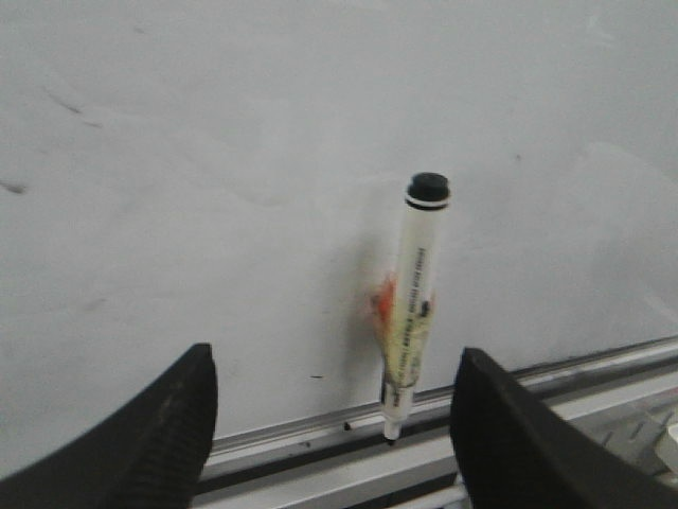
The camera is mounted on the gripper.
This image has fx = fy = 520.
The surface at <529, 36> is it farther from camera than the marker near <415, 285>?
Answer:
Yes
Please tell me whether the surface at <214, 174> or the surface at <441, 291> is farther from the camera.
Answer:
The surface at <441, 291>
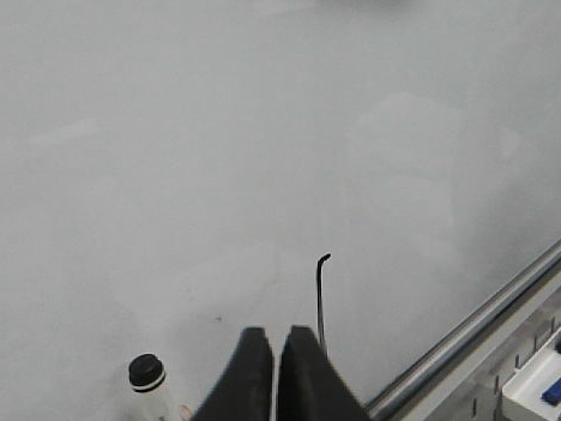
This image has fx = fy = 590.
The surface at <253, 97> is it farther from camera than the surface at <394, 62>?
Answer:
No
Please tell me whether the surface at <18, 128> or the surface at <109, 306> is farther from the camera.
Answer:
The surface at <109, 306>
